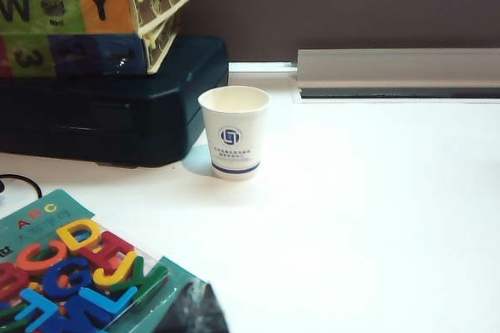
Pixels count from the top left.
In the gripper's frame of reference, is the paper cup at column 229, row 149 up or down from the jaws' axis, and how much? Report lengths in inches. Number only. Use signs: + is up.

-4.5

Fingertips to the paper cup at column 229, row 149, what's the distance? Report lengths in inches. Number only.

11.8

